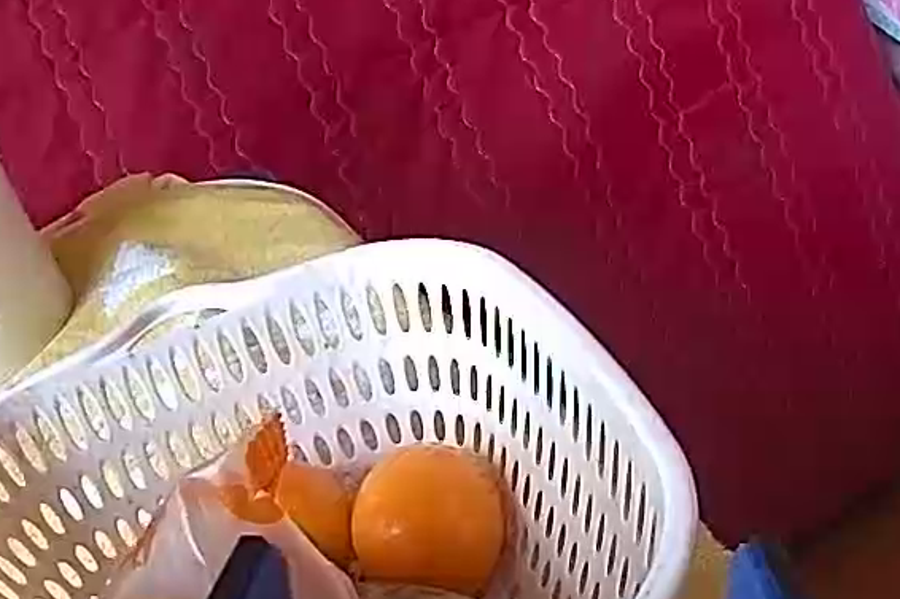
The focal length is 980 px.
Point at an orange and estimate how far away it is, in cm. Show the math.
Location: (426, 509)
Endpoints: (353, 502), (505, 528)
Size in pixels = sqrt((505 - 353)**2 + (528 - 502)**2) = 154 px
Real size ~ 3.7 cm
Distance = focal length * real size / size in pixels = 980 * 3.7 / 154 = 23.5 cm
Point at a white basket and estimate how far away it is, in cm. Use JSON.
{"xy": [382, 343], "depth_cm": 26.0}
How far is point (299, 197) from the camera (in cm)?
53.3
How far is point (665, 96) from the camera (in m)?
0.950
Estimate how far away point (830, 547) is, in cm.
107.9
